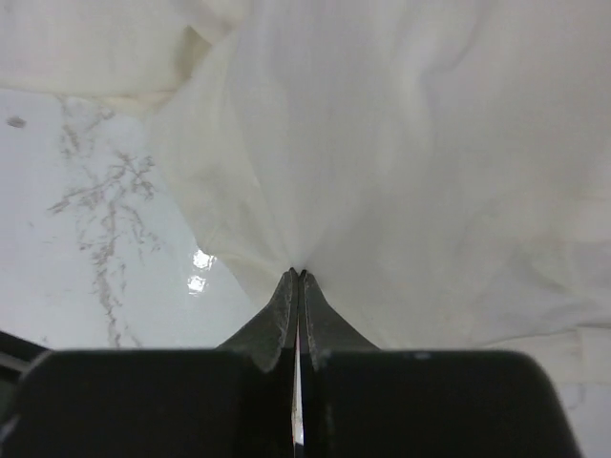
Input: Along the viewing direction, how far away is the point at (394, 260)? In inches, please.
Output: It's about 8.2 inches away.
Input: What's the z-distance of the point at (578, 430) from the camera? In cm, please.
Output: That's 21.7 centimeters.
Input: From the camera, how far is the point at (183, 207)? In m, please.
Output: Approximately 0.214 meters.
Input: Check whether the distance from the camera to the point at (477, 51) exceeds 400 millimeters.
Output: no
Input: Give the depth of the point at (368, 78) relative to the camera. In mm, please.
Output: It's about 183 millimeters away.
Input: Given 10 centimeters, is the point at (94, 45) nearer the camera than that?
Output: no
